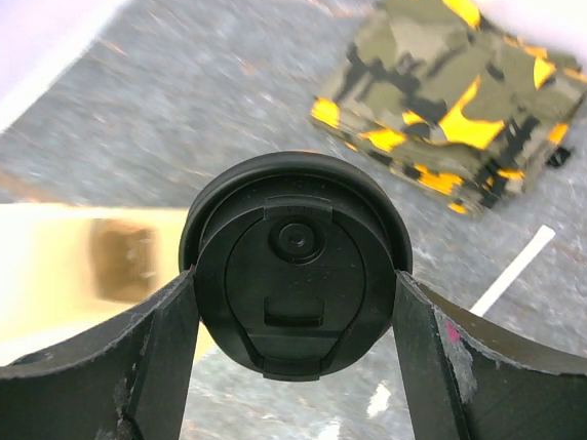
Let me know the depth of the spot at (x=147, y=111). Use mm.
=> 626
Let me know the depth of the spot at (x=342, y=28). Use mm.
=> 596
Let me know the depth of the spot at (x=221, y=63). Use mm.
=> 621
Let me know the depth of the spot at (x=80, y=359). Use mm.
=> 72
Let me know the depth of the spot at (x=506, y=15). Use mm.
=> 530
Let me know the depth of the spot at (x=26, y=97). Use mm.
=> 678
